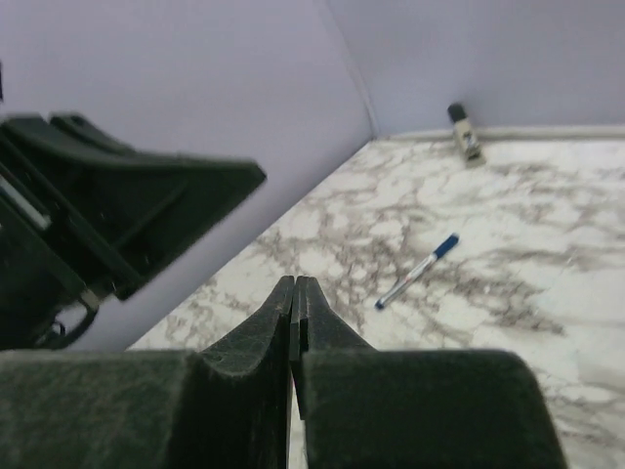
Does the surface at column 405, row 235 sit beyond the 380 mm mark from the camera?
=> yes
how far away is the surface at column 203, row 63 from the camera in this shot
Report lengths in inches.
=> 26 in
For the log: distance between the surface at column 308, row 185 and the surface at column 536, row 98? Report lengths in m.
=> 0.45 m
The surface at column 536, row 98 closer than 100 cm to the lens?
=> yes
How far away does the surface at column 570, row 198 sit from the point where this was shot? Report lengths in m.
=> 0.47 m
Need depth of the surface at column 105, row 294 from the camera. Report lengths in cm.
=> 18 cm
